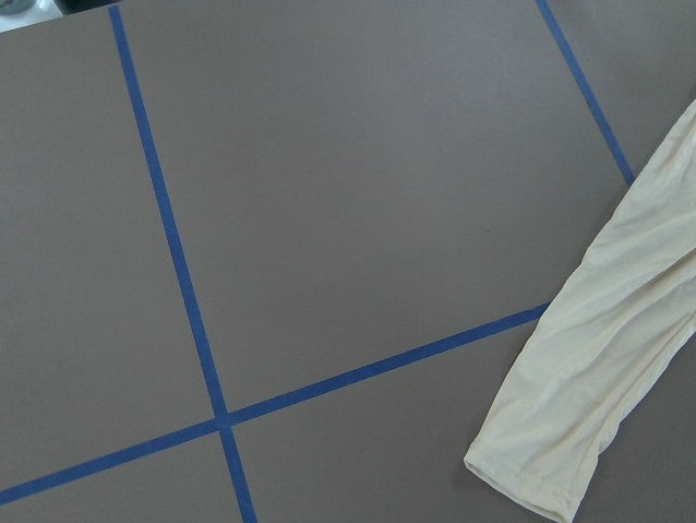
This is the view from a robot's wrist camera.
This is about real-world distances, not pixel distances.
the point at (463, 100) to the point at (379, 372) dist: 10.2 in
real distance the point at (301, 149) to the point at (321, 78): 2.9 in
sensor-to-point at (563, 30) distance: 19.4 in
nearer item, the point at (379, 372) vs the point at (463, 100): The point at (379, 372)
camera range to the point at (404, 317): 16.4 in
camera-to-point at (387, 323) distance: 16.4 in
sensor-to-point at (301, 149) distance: 17.7 in
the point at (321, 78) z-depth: 18.5 in
